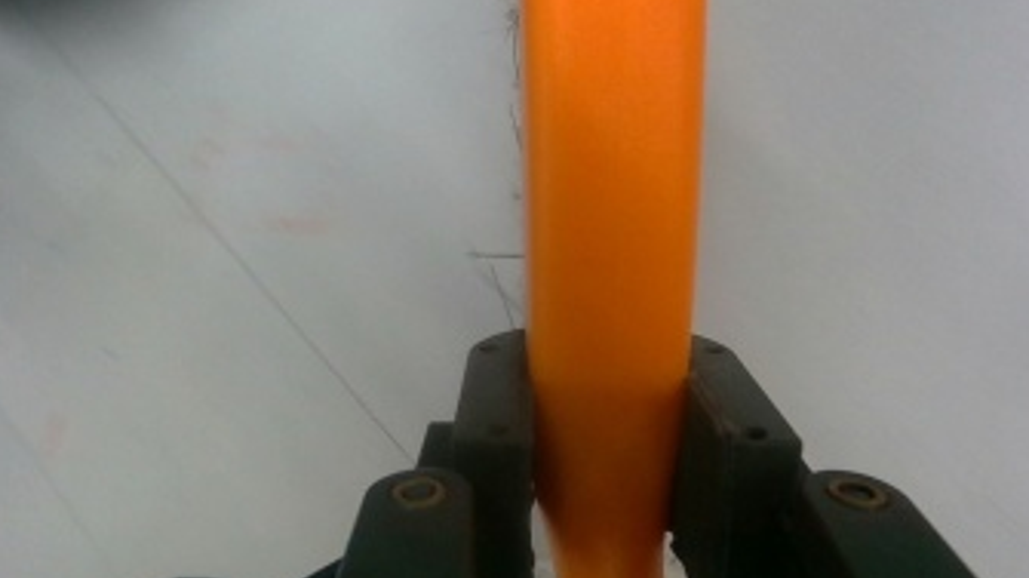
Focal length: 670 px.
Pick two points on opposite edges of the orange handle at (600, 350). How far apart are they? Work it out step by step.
Actual span ≈ 2.1 cm
Edges: (529, 350), (686, 350)
Span in the image = 686 - 529 = 157 px
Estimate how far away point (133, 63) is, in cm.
19.4
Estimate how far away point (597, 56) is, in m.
0.08
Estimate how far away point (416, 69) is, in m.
0.17
